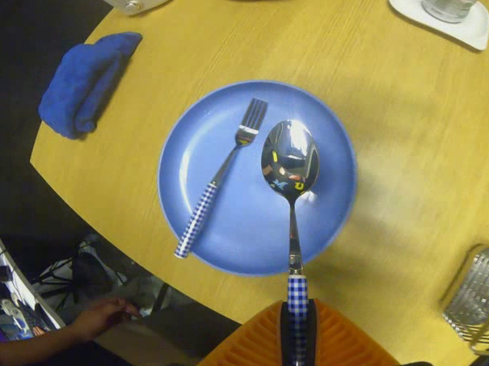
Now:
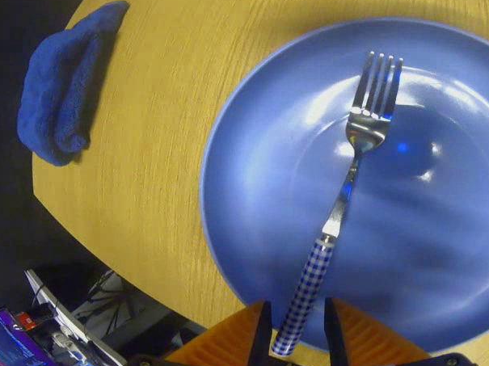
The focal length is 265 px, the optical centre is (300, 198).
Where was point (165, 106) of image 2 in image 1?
[151, 114]
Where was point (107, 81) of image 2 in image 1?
[118, 90]
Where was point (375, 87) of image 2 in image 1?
[250, 117]
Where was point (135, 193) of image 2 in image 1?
[119, 164]
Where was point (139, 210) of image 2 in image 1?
[119, 175]
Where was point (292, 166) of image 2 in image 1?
[205, 152]
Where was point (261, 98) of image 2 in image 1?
[196, 117]
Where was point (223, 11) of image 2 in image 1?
[195, 64]
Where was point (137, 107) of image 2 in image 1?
[134, 112]
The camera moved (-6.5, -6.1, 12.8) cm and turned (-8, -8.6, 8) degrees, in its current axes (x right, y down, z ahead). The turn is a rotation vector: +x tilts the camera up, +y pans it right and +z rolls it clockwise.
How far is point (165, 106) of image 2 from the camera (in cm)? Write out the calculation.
Match in image 1: (151, 114)
Lens distortion: too large to triangulate
Estimated depth ≈ 16.9 cm
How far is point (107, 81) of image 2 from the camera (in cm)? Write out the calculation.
Match in image 1: (118, 90)
Lens distortion: too large to triangulate
Estimated depth ≈ 18.5 cm
